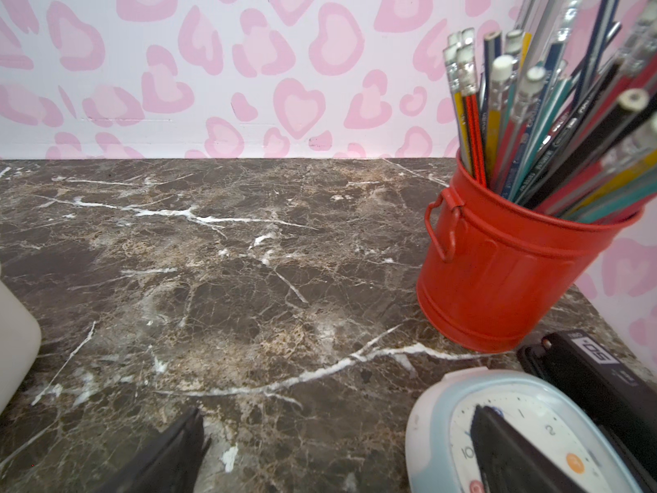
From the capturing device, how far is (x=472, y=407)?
14.4cm

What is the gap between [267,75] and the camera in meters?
0.371

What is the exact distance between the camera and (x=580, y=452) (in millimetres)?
127

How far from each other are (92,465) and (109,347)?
7.0 cm

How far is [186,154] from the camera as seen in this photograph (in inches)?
16.16

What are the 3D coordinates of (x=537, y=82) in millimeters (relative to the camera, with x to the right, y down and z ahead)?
(72, -53, 93)

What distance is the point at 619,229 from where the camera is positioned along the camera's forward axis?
0.415ft

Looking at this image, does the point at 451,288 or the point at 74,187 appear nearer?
the point at 451,288

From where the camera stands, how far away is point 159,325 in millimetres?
213

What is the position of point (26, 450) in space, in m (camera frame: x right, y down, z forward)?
(-0.166, 0.105, 0.157)

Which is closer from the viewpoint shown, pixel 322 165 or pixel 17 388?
pixel 17 388

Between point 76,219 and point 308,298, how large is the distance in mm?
265

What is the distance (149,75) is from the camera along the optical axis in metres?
0.365

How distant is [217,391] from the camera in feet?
0.592

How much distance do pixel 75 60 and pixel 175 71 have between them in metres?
0.116

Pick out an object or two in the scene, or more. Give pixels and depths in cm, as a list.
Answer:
- clock [437, 418]: 14.0 cm

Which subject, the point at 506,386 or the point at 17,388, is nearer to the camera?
the point at 506,386

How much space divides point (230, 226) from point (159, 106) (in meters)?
0.225
